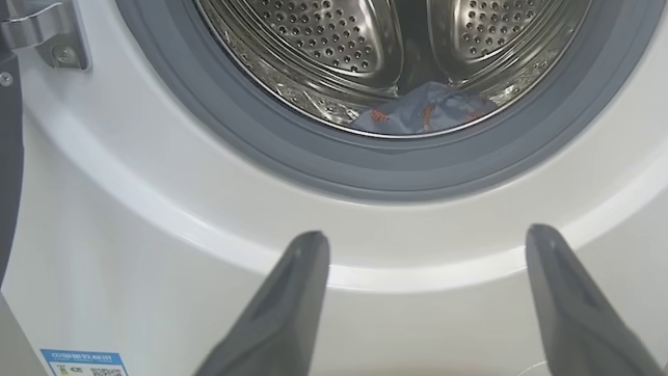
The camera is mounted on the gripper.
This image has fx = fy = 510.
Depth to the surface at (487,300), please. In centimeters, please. Approx. 40.8 centimeters.
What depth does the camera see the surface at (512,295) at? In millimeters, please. Approx. 403 millimeters.
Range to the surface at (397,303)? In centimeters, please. Approx. 41.6 centimeters.
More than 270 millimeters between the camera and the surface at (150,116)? Yes.
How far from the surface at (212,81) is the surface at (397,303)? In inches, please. Approx. 8.6 inches.
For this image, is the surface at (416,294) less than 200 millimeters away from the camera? No.
